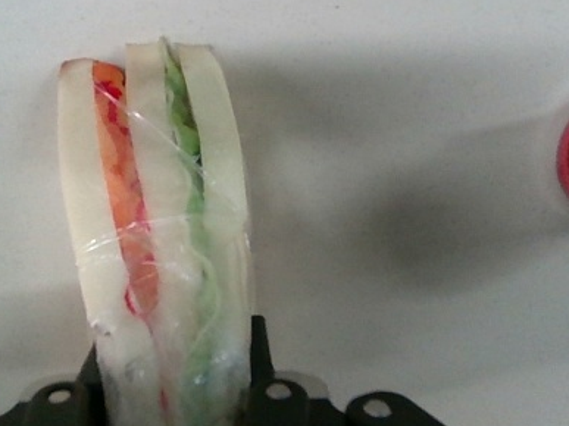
What is the distance that the fingertips are from the sandwich at (158, 244)?
Answer: Around 4.8 cm
